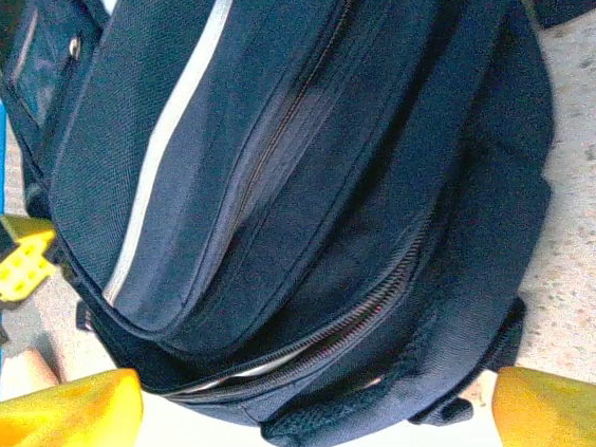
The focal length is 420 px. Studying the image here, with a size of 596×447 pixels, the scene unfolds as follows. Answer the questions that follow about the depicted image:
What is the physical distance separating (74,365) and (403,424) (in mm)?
371

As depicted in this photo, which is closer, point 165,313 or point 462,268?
point 462,268

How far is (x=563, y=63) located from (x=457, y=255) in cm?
9.8

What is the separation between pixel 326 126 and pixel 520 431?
11.3 cm

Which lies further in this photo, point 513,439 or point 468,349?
point 468,349

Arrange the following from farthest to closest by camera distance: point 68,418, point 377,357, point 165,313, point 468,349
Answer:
point 165,313
point 377,357
point 468,349
point 68,418

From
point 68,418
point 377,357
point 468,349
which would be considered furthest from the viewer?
point 377,357

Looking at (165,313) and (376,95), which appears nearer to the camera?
(376,95)

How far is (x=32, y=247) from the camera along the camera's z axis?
315 millimetres

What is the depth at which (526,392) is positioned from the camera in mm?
77

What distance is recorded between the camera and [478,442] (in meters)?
0.170

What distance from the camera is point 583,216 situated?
0.508 ft

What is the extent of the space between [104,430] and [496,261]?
117 millimetres

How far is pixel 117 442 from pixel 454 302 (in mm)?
103

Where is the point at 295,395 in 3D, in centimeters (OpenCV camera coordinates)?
(-0.1, 6.7, 15.9)

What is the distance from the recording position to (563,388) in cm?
7.5

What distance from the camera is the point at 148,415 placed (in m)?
0.330

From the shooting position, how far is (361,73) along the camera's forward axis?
0.146 metres

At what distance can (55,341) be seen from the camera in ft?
1.516

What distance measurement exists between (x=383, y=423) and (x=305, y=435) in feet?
0.106

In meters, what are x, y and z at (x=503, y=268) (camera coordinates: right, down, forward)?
(0.066, 0.015, 0.130)

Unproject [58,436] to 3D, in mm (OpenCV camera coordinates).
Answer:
(-38, 34, 66)

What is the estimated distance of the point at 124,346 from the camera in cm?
19.4
